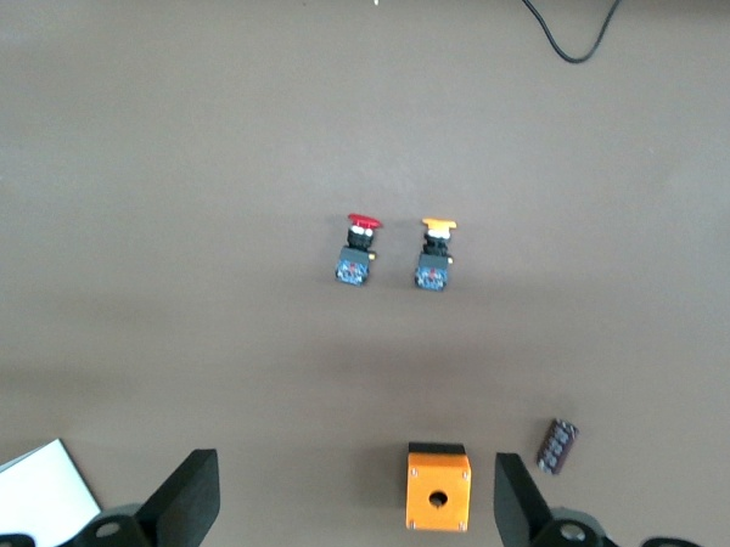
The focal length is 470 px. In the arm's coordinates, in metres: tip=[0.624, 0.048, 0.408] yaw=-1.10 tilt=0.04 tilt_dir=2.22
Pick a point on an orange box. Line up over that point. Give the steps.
Orange box: at (439, 473)
Going straight down, the gripper lands at: (393, 301)
Offset right in the image: about 0.052 m
Offset up in the image: about -0.193 m
Image right, in the arm's axes = (cos(yaw), sin(yaw)) = (cos(-1.10), sin(-1.10)) = (0.454, -0.891)
Image up, in the arm's axes = (-sin(yaw), cos(yaw)) = (0.891, 0.454)
Move = offset right * image right + offset up * image up = 0.052 * (0.454, -0.891) + (-0.193) * (0.891, 0.454) = (-0.148, -0.134) m
Goal = tip + move = (0.624, 0.048) + (-0.148, -0.134) = (0.476, -0.086) m
Distance to move = sqrt((-0.148)^2 + (-0.134)^2) = 0.200 m
Lined up before moving (within 0.02 m)? 0.200 >= 0.02, so no
